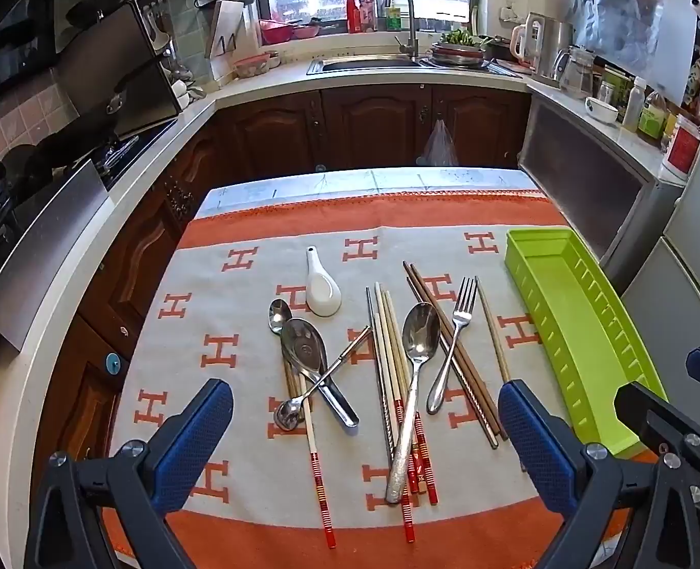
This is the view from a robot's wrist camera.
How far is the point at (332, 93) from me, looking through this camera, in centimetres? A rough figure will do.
87 centimetres
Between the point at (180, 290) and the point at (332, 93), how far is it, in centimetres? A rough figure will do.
80 centimetres
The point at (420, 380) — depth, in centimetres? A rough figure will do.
30 centimetres
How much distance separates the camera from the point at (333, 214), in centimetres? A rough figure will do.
49 centimetres
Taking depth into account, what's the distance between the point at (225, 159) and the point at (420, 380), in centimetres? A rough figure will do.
100 centimetres
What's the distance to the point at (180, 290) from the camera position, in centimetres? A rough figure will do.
41 centimetres
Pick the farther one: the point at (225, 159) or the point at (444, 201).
the point at (225, 159)
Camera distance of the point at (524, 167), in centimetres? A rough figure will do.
99 centimetres
